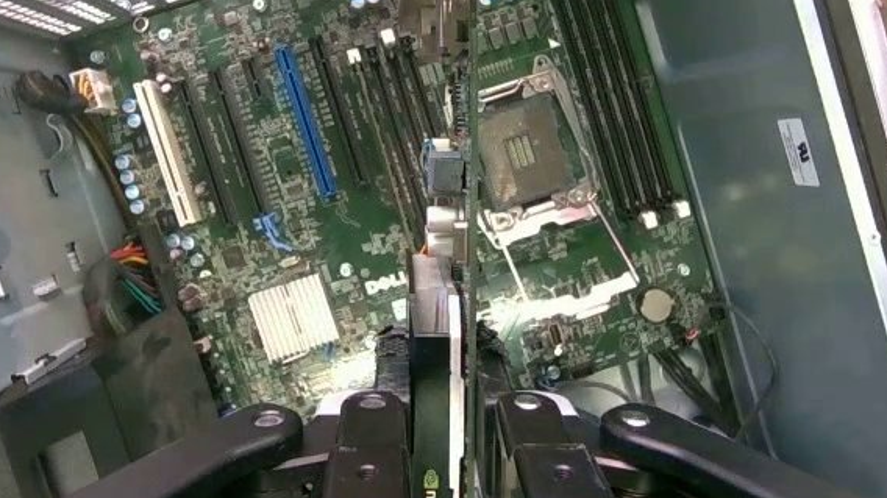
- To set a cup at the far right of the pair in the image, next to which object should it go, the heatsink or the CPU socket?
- the CPU socket
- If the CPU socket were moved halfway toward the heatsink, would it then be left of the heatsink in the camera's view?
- no
